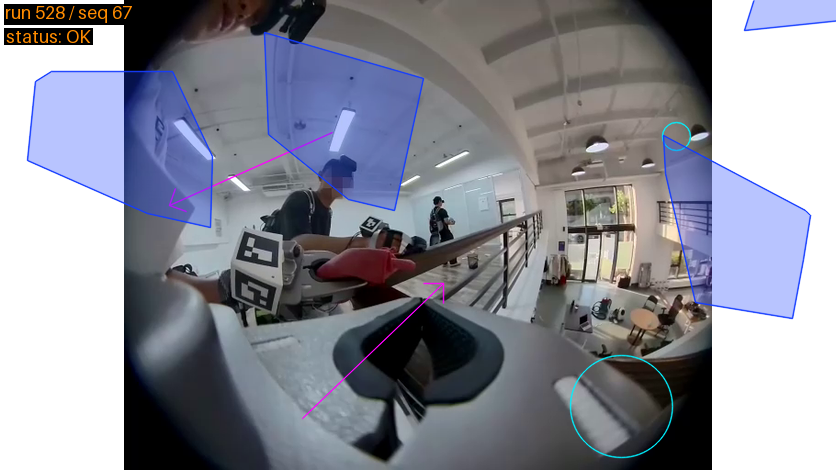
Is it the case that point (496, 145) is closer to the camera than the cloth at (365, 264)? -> Nope.
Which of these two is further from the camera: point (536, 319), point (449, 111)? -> point (536, 319)
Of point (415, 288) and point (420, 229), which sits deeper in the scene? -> point (420, 229)
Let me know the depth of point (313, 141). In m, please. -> 2.6
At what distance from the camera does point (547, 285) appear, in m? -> 4.7
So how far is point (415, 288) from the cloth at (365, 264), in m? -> 2.3
